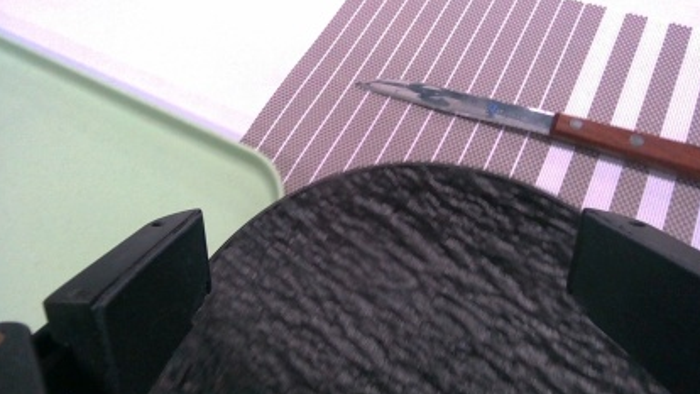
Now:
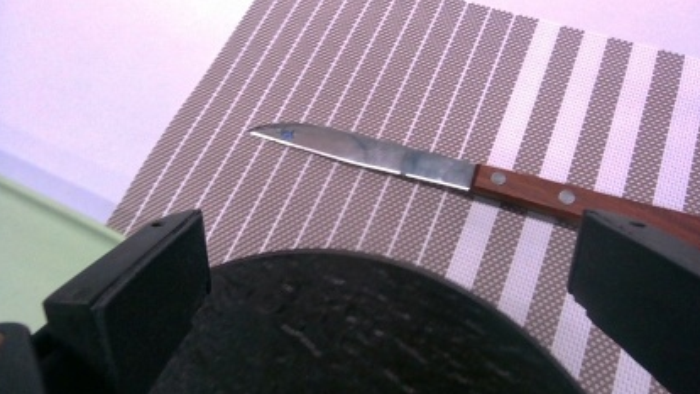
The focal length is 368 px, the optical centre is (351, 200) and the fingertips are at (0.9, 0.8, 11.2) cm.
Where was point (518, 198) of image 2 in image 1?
[593, 141]
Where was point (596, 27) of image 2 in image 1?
[658, 15]
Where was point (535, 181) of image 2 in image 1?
[607, 127]
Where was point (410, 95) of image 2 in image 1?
[493, 63]
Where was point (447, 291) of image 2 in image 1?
[539, 198]
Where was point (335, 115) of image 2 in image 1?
[430, 75]
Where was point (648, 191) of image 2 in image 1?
out of view
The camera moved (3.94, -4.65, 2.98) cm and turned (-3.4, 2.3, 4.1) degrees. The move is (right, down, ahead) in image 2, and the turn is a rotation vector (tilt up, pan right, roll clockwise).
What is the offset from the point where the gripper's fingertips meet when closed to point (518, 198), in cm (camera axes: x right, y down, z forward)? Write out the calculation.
Match in image 1: (593, 141)
Lens distortion: small
Corrected for the turn = (593, 141) rotated by (3.4, -2.3, -4.1) degrees = (570, 104)
Disparity in y = 104 − 198 = -94 px
Pixels from centre = 104 − 200 = -96 px
Depth = (focal length × move down − pixels from centre × move ahead) / disparity = (368 × (-4.65) − (-96) × 2.98) / (-94) = (-1711.2 − (-286.08)) / (-94) = -1425.12 / (-94) = 15.2 cm
Right of the camera = (x − centre x) × depth / focal length = (518 − 351) × 15.2 / 368 = 6.9 cm
Down from the camera = (y − centre y) × depth / focal length = (198 − 200) × 15.2 / 368 = -0.1 cm
Offset = (right, down, depth) − fingertips = (6.9, -0.1, 15.2) − (0.9, 0.8, 11.2) = (6.0, -0.9, 4.0) cm
Between the fingers? no
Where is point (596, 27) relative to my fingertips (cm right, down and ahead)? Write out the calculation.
Match in image 1: (658, 15)
Lens distortion: small
Corrected for the turn = (658, 15) rotated by (3.4, -2.3, -4.1) degrees = (629, -28)
Disparity in y = -28 − 27 = -55 px
Pixels from centre = -28 − 200 = -228 px
Depth = (focal length × move down − pixels from centre × move ahead) / disparity = (368 × (-4.65) − (-228) × 2.98) / (-55) = (-1711.2 − (-679.44)) / (-55) = -1031.76 / (-55) = 18.8 cm
Right of the camera = (x − centre x) × depth / focal length = (596 − 351) × 18.8 / 368 = 12.5 cm
Down from the camera = (y − centre y) × depth / focal length = (27 − 200) × 18.8 / 368 = -8.8 cm
Offset = (right, down, depth) − fingertips = (12.5, -8.8, 18.8) − (0.9, 0.8, 11.2) = (11.6, -9.6, 7.6) cm
Between the fingers? no
